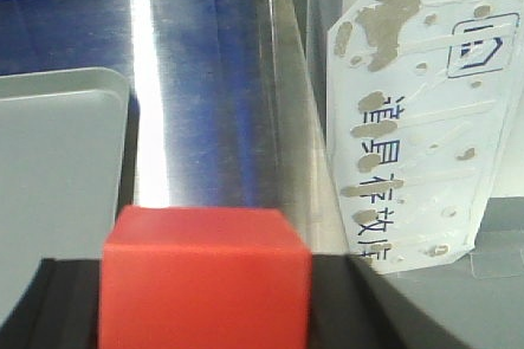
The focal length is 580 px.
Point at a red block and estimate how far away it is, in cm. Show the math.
Pixel: (205, 305)
Edges: (99, 323), (305, 326)
Size in pixels = √((305 − 99)² + (326 − 323)²) = 206 px
True size ≈ 3.3 cm
Depth = focal length × true size / size in pixels = 580 × 3.3 / 206 = 9.3 cm
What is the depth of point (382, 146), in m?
0.94
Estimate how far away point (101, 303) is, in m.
0.09
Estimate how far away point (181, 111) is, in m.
0.42
